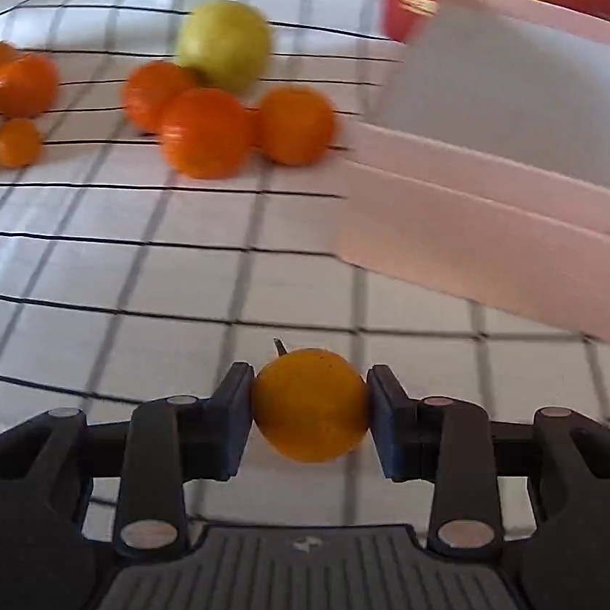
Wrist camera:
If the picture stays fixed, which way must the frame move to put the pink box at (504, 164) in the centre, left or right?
Right
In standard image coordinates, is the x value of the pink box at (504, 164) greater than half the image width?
Yes
